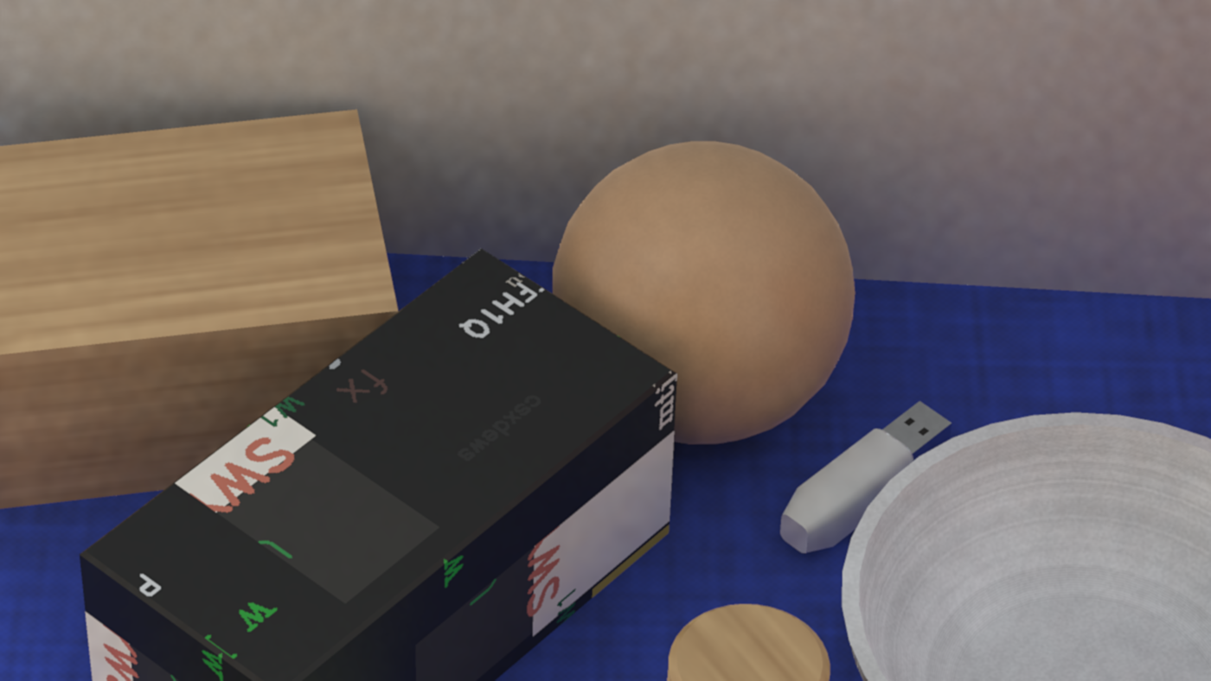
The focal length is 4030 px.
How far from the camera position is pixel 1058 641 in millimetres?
729

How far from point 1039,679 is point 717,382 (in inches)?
3.11

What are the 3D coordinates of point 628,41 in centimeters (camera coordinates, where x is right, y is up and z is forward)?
(0.4, 5.6, 75.8)

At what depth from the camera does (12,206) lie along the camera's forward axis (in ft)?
2.46

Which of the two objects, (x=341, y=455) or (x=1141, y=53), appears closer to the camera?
(x=341, y=455)

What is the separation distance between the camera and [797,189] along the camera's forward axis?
74.3 centimetres

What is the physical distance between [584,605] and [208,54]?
0.13 metres

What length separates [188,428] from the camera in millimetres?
744

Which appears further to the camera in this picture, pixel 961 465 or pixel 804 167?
pixel 804 167

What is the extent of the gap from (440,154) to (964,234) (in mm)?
104

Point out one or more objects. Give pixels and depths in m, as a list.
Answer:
- ball (714, 281): 0.726 m

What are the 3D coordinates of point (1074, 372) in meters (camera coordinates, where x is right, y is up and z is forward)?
(0.091, -0.006, 0.782)

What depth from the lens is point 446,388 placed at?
71.4cm

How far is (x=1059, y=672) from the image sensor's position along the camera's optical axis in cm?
72.4

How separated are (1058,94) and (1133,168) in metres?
0.02

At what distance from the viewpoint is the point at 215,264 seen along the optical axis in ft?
2.43

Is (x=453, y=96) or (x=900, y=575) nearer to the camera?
(x=900, y=575)

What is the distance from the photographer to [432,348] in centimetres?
72.1
